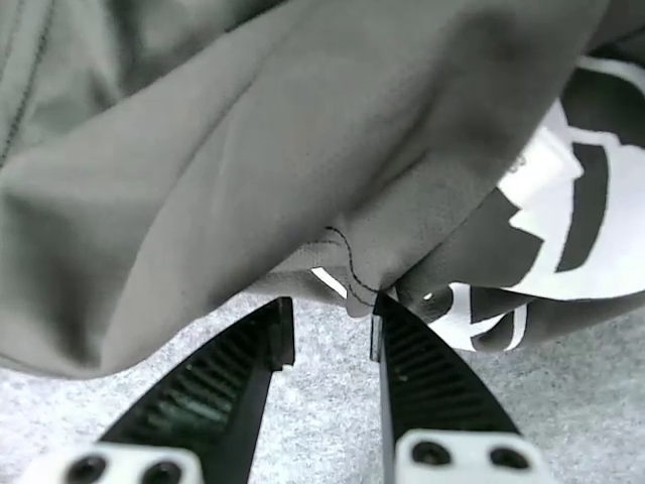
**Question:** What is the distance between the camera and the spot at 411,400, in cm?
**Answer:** 10

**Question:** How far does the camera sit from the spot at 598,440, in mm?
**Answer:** 204

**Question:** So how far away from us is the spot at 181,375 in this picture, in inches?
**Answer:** 4

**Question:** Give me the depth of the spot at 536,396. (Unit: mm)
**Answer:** 189

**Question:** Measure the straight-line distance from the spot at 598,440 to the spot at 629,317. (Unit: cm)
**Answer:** 7

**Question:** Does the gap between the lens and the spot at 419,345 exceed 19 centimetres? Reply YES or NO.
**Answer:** NO

